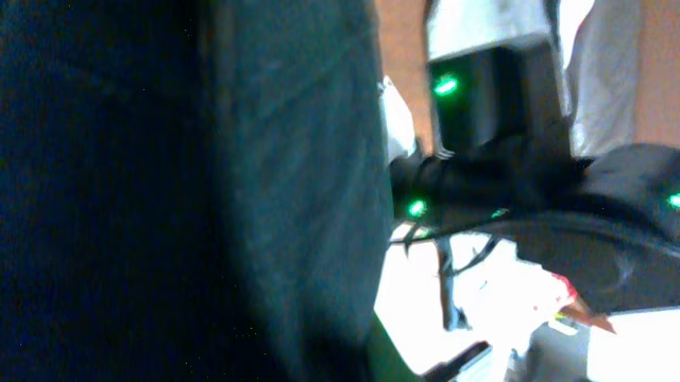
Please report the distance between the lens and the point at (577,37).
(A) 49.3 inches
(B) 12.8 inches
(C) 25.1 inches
C
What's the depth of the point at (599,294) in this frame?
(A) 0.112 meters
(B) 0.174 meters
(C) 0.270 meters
B
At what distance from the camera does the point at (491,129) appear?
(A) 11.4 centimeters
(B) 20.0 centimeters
B
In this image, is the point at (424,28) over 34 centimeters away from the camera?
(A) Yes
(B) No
A
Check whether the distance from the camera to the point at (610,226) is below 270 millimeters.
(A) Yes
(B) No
A
